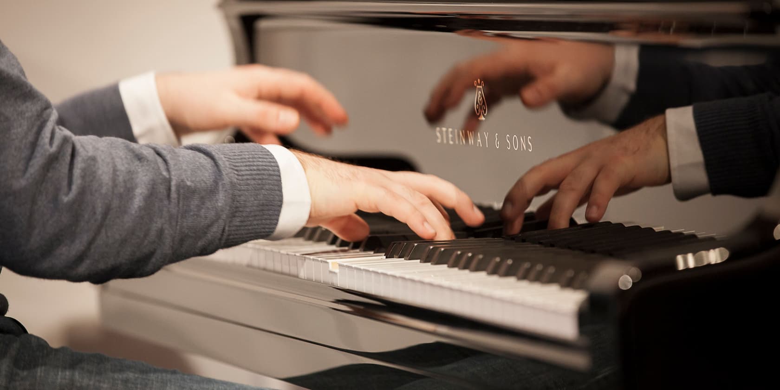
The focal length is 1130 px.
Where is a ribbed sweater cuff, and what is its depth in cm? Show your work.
Position in the image: (251, 192)
Opposite edges: (250, 240), (252, 143)
Span in the image = √((252 - 250)² + (240 - 143)²) = 97 px
Actual span ≈ 9.5 cm
Distance = focal length × actual span / span in the image = 1130 × 9.5 / 97 = 110.7 cm
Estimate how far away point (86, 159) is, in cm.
103.3
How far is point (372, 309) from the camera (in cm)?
111.8
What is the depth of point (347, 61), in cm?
137.8
